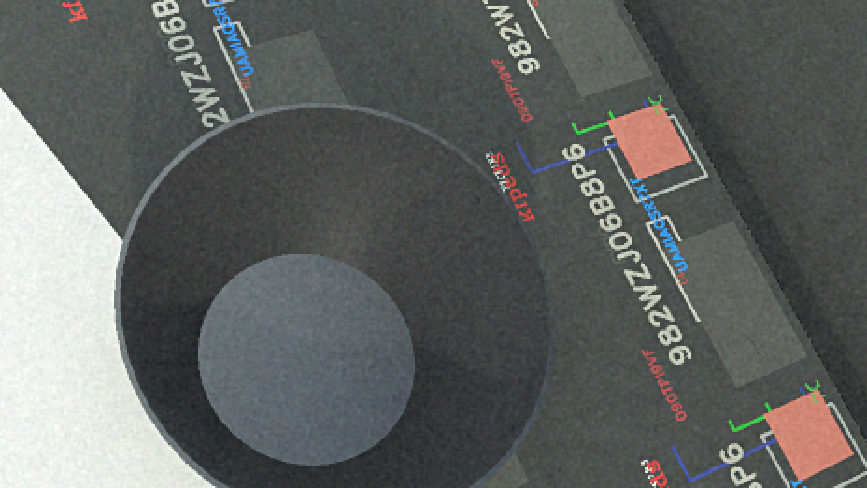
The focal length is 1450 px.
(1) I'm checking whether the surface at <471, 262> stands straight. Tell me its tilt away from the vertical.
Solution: roughly 30°
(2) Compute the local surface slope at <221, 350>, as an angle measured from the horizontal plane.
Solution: roughly 0°
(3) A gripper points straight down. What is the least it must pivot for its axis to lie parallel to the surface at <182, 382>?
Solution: roughly 36°
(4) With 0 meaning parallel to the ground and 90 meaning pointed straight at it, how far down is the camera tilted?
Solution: roughly 62°
